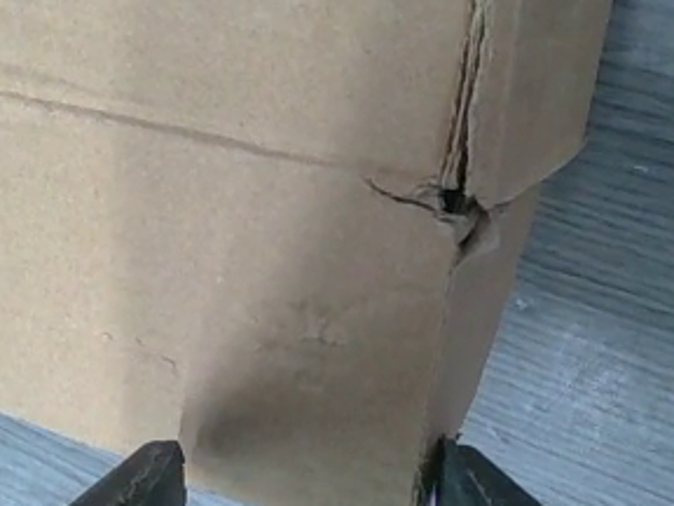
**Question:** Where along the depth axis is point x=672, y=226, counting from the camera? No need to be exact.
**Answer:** 7in

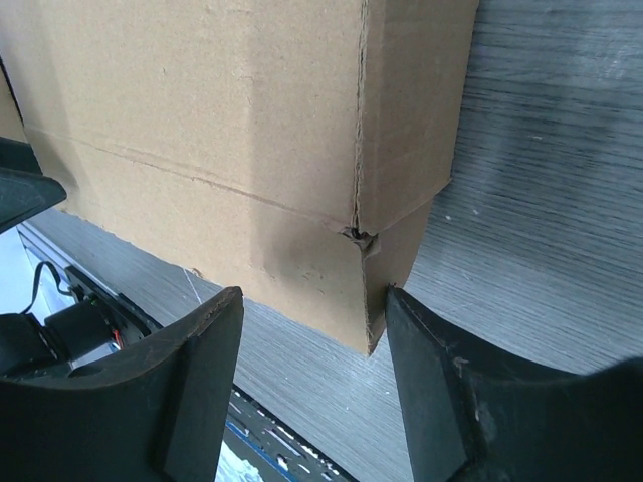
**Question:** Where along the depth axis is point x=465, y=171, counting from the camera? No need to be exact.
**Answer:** 6in

